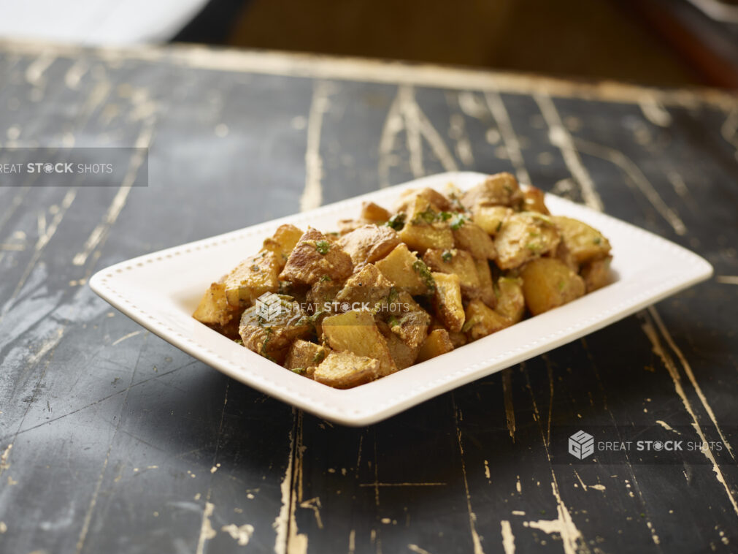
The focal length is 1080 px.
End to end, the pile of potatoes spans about 223 millimetres.
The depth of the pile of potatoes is 571 millimetres.
